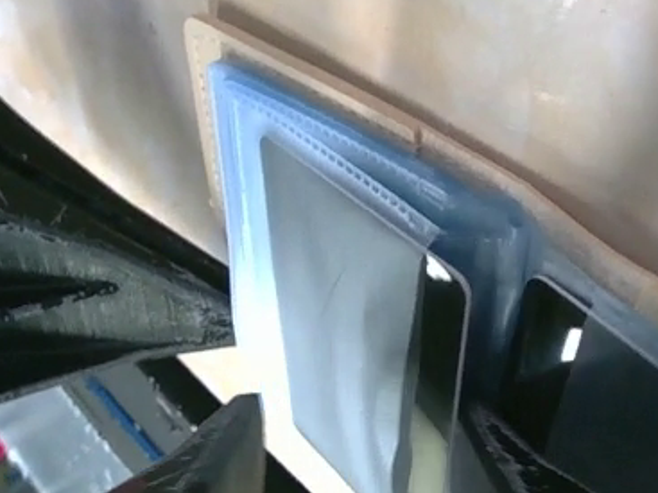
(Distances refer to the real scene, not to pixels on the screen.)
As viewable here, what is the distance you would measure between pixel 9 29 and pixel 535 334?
205mm

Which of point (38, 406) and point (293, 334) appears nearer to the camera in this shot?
point (293, 334)

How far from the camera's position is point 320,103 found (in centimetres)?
13.8

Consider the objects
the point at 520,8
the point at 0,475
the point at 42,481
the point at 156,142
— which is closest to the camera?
the point at 520,8

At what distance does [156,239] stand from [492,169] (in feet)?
0.30

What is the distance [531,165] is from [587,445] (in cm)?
4.5

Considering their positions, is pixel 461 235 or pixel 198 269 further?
pixel 198 269

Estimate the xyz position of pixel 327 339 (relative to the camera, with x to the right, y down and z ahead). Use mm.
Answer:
(0, 20, 162)

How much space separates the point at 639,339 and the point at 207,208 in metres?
0.12

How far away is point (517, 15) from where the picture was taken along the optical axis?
10.2 centimetres

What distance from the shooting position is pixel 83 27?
20.9cm

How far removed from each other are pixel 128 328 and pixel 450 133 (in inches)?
3.93

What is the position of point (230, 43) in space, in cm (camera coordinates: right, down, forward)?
(-1.9, -3.9, 15.4)

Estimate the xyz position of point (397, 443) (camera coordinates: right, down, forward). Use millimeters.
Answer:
(14, 40, 156)

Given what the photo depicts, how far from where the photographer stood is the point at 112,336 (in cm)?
18.7

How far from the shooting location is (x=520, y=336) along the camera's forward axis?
0.396ft

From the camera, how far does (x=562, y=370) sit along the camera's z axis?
116 mm

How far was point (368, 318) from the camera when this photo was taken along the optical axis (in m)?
0.15

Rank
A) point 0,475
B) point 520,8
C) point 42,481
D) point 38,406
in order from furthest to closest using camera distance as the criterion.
point 0,475 > point 42,481 > point 38,406 > point 520,8

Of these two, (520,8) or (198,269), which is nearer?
(520,8)

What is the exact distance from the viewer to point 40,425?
60.3 centimetres

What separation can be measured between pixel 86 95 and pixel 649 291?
0.18 meters

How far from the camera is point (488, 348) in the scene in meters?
0.12
